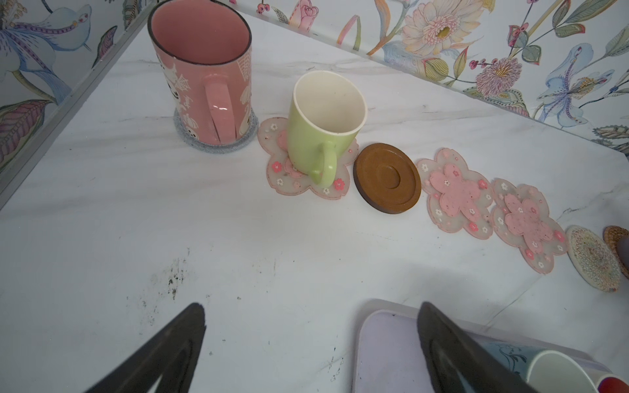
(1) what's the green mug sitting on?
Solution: The green mug is on a pink flower-shaped coaster.
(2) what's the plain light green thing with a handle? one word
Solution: mug
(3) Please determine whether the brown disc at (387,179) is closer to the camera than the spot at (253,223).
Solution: Nope.
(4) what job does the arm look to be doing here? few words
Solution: placing mugs on coasters
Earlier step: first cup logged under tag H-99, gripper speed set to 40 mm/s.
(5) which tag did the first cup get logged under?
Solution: The first cup was logged under tag H-99.
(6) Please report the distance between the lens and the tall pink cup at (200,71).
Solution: 18.8cm.
